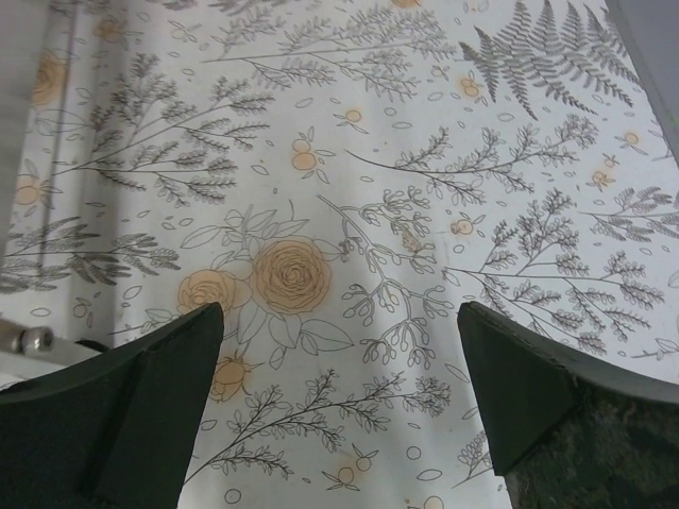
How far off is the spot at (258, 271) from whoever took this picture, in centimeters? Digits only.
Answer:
20.3
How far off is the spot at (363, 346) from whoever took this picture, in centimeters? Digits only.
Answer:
19.6
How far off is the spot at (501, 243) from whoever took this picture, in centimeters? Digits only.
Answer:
22.2
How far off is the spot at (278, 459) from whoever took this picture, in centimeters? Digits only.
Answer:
17.6
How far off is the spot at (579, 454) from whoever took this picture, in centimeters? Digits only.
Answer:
7.4
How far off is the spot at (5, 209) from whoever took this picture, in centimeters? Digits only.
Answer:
16.5
